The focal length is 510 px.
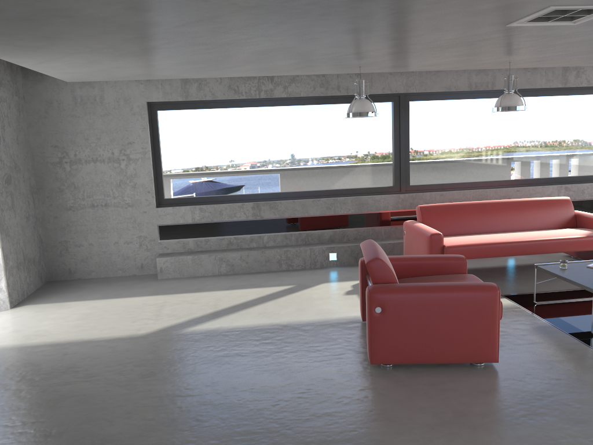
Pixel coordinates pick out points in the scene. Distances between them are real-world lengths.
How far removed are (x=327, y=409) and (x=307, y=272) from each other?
374 cm

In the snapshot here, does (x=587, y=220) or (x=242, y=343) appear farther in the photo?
(x=587, y=220)

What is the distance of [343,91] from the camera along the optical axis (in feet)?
24.4

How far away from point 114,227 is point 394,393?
16.5ft

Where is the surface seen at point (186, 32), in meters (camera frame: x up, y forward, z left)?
(1.34, 3.63, 0.78)

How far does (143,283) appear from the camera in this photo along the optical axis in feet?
23.1

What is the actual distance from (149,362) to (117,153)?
371 cm

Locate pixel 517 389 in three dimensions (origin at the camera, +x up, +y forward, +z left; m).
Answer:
(-1.21, 3.74, -1.61)

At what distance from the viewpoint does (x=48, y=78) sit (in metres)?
6.96

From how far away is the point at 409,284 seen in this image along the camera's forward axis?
4.12m

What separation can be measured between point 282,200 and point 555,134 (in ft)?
14.5

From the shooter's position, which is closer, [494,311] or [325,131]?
[494,311]

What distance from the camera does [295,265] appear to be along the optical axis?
24.4 ft

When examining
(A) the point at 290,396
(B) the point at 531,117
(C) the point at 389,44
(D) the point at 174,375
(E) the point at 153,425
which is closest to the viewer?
(E) the point at 153,425

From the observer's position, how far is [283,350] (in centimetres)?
460

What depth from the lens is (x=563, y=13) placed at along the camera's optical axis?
362 cm

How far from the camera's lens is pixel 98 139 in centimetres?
715

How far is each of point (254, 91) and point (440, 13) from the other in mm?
4236

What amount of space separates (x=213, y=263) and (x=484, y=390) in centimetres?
441

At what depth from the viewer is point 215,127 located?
7.45 metres

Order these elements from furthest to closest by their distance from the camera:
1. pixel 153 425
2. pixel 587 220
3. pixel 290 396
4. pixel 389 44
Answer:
pixel 587 220
pixel 389 44
pixel 290 396
pixel 153 425

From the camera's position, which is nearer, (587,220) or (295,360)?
(295,360)

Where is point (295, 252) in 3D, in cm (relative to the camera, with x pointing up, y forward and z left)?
(-44, 739, 1)
